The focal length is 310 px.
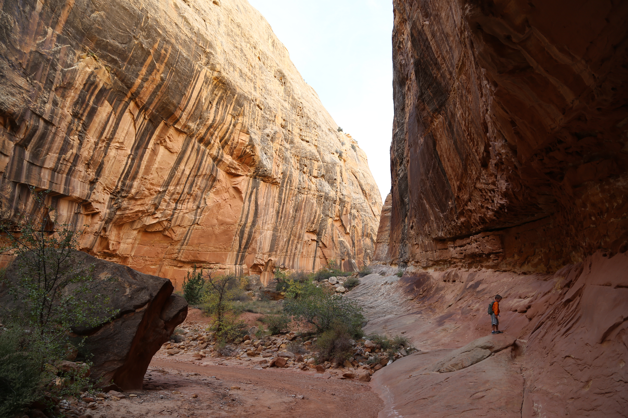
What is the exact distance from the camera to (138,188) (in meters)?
20.4

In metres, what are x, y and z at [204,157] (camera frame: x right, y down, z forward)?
(-8.27, -3.91, 23.59)

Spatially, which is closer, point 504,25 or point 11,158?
point 504,25

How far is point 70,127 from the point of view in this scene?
16469 millimetres

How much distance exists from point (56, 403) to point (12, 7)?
18.9 meters

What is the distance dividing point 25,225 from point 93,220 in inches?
666

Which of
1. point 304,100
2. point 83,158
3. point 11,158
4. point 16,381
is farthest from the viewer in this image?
point 304,100

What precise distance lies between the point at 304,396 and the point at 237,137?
22606 mm

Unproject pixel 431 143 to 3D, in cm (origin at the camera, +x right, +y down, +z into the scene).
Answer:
(449, -250, 1195)

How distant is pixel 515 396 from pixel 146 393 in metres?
5.60

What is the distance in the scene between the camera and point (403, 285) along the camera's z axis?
659 inches

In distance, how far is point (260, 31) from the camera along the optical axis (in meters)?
33.3

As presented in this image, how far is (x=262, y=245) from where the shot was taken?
28594 mm

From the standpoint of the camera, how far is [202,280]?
2130 cm

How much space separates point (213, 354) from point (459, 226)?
980 centimetres

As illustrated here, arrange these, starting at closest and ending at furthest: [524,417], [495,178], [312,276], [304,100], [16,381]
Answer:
[16,381], [524,417], [495,178], [312,276], [304,100]

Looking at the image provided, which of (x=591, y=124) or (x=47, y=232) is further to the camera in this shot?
(x=47, y=232)

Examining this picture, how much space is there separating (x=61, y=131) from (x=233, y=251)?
46.4 feet

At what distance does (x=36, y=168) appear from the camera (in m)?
15.1

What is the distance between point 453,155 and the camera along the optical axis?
388 inches

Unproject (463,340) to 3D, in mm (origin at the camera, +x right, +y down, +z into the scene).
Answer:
(3729, 3272, 7805)

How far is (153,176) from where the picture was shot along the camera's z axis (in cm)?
2106

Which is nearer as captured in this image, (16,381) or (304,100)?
(16,381)
